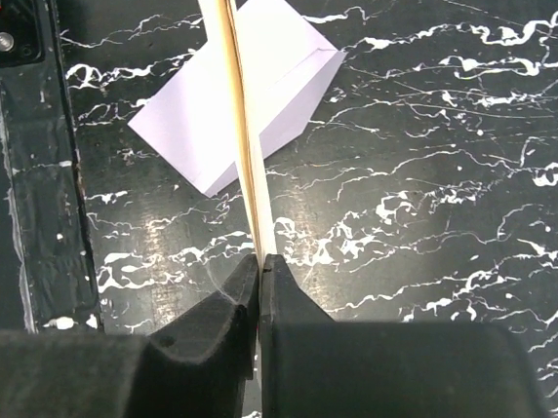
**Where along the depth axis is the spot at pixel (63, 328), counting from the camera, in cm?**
Roughly 44.0 cm from the viewpoint.

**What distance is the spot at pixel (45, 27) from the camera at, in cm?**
Depth: 45.5 cm.

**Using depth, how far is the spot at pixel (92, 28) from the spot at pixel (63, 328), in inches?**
Roughly 12.7 in.

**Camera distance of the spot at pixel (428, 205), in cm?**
I'd say 47.3 cm.

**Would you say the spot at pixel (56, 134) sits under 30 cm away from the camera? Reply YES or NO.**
NO

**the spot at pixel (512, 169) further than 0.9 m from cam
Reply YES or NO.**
NO

